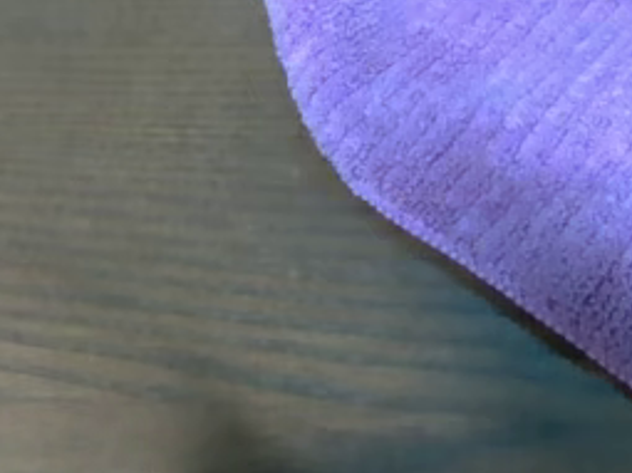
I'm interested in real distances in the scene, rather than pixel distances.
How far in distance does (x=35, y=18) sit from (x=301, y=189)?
11.4cm

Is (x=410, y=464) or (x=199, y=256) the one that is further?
(x=199, y=256)

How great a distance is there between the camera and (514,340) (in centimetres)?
19.3

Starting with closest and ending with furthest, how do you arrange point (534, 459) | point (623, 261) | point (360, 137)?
point (534, 459)
point (623, 261)
point (360, 137)

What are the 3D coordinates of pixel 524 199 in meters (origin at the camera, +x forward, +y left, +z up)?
(0.211, -0.053, 0.010)

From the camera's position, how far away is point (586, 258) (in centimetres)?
20.1

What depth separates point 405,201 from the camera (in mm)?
212

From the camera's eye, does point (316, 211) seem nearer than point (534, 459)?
No

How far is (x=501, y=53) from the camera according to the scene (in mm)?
232

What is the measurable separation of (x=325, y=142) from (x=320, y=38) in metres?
0.040

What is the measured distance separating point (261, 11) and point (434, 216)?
91 millimetres

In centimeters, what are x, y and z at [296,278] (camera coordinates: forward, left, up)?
(20.5, 0.6, -1.1)

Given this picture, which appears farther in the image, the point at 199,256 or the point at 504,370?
the point at 199,256

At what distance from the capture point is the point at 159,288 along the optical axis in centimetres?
20.6

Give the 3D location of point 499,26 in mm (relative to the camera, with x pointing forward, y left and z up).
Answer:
(237, -52, 61)

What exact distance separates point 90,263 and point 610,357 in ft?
0.428

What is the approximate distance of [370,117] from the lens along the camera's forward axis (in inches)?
8.95

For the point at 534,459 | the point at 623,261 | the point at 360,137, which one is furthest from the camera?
the point at 360,137

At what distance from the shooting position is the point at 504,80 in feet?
0.744

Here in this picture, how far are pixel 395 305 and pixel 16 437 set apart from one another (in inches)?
3.83

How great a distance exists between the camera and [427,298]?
199mm

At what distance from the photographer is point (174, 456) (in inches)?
7.26

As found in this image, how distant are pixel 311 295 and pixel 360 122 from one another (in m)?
0.055
